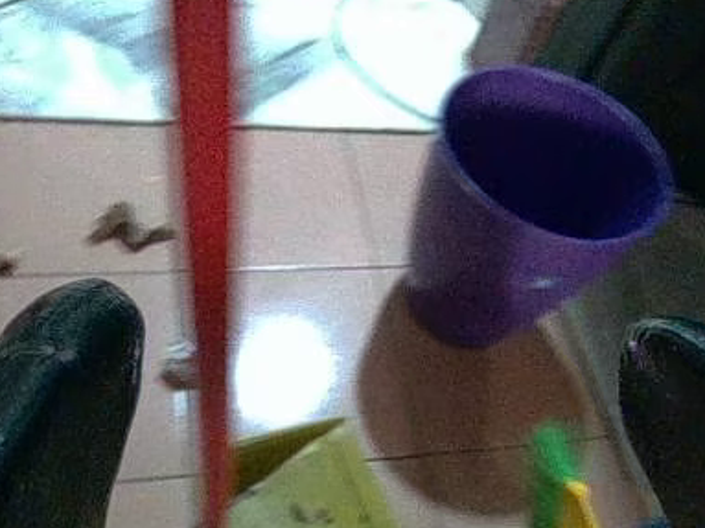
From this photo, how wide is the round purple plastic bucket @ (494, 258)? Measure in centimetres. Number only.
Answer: 33.0
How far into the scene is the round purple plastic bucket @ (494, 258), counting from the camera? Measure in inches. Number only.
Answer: 32.3
